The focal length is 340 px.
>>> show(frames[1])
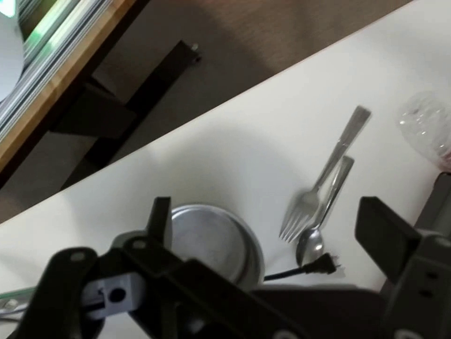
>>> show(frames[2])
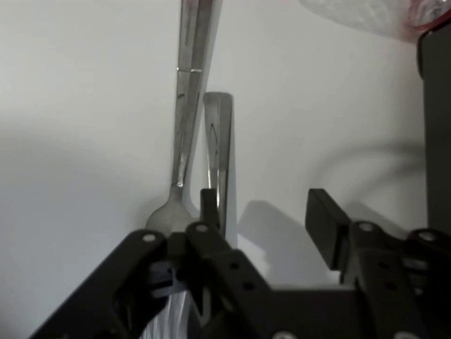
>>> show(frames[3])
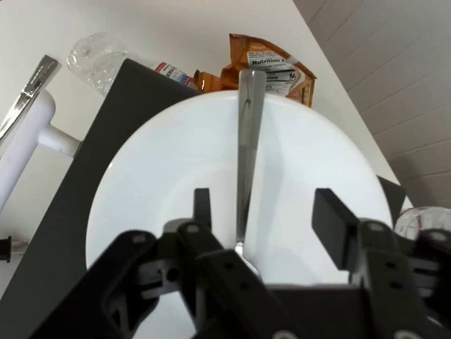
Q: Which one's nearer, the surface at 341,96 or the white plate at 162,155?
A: The white plate at 162,155.
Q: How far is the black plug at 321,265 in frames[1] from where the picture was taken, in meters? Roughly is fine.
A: 0.48 m.
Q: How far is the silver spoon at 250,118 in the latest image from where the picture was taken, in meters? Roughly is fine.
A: 0.20 m.
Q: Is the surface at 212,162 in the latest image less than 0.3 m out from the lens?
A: Yes.
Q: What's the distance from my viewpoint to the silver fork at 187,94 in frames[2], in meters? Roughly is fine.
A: 0.19 m.
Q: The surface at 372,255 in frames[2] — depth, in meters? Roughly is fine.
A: 0.10 m.
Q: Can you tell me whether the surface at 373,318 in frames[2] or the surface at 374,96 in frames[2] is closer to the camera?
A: The surface at 373,318 in frames[2].
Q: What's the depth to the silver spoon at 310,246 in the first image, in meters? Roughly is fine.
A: 0.48 m.
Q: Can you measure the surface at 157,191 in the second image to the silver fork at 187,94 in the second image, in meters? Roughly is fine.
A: 0.06 m.
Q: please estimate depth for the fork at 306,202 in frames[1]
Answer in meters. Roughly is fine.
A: 0.47 m.
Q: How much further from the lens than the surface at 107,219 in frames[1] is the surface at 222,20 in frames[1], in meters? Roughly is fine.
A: 0.73 m.
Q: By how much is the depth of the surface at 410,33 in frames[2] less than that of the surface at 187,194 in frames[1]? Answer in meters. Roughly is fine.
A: 0.26 m.
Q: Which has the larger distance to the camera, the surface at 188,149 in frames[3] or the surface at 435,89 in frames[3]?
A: The surface at 435,89 in frames[3].
